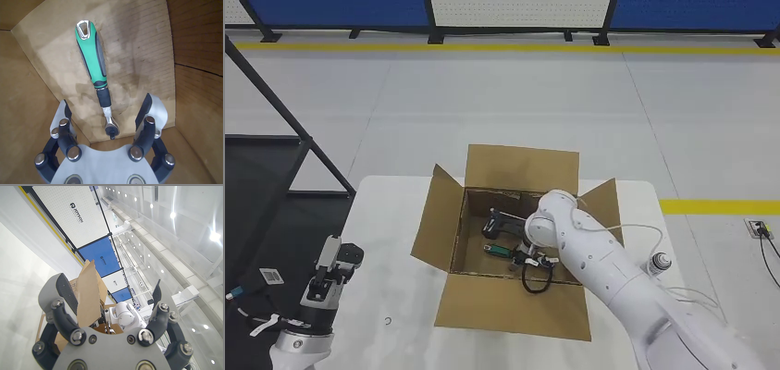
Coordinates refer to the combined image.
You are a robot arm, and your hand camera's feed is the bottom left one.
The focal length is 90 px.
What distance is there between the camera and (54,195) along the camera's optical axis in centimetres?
156.5

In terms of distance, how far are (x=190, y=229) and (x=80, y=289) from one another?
21.130 ft

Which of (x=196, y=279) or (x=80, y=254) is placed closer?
(x=80, y=254)

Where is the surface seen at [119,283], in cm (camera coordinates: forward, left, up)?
(383.5, -32.6, -21.4)

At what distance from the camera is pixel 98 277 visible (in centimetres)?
57.2

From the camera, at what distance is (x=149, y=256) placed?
7.303m

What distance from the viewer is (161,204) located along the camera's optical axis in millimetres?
5073

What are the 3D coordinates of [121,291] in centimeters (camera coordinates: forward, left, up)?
(432.4, -49.2, -64.7)

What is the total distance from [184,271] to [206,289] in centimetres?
154.1

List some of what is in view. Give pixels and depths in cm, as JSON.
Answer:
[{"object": "box", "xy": [88, 296], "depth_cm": 28.7}]

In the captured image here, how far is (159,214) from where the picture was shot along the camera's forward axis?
5608 mm

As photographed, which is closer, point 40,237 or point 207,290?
point 40,237

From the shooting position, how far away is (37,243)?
1.332 meters

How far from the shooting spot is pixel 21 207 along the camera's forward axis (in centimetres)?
122.6

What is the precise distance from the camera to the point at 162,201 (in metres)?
4.921

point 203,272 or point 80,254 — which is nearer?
point 80,254

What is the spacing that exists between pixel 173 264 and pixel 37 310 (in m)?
6.646

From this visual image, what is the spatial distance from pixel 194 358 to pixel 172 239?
7.936 m
